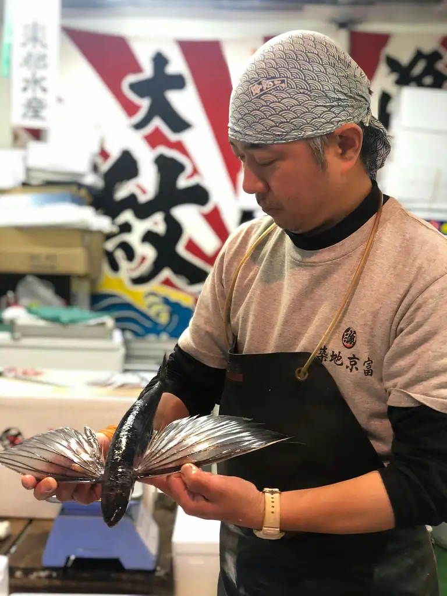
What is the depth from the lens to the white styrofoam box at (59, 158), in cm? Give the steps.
Edges: (26, 155), (92, 159)
Actual size across the line of sight ≈ 39.1 cm
Size in the image = sqrt((92 - 26)^2 + (159 - 155)^2) = 66 px
Focal length ≈ 540 px
Distance from the camera = focal length * actual size / size in the image = 540 * 39.1 / 66 = 319.9 cm
